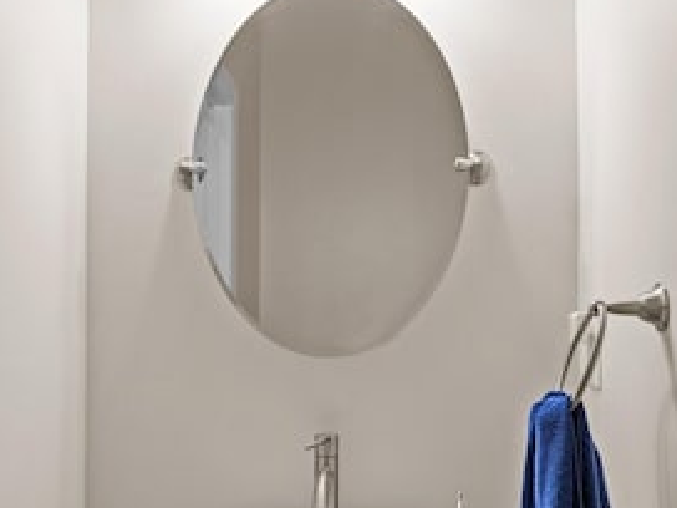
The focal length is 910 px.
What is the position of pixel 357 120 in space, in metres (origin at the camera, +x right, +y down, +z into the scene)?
(0.03, -0.23, 1.64)

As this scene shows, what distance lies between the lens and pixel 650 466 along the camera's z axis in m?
1.08

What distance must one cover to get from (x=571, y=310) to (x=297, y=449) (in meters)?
0.53

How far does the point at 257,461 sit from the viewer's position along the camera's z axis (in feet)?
5.18

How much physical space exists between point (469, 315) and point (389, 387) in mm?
187

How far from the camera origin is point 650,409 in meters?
1.08

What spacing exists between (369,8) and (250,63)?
231 millimetres

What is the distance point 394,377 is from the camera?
1.59 m

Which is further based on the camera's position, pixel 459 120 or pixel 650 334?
pixel 459 120

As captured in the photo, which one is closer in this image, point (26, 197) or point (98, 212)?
point (26, 197)

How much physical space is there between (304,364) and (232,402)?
14 cm

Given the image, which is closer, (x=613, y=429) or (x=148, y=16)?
(x=613, y=429)

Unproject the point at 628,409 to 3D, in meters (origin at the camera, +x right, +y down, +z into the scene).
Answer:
(0.38, 0.21, 1.20)

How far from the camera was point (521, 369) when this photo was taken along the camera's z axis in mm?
1580

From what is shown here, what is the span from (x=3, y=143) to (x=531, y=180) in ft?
2.85

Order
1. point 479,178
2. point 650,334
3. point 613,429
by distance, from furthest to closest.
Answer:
point 479,178 > point 613,429 > point 650,334

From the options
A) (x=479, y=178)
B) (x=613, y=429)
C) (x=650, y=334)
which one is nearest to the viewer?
(x=650, y=334)

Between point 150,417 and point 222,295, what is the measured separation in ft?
0.82

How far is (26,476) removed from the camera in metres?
1.30

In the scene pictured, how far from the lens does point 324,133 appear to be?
5.37 ft

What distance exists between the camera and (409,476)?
1.56 meters

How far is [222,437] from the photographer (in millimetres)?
1584

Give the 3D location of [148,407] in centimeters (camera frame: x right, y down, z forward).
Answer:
(-34, 27, 160)
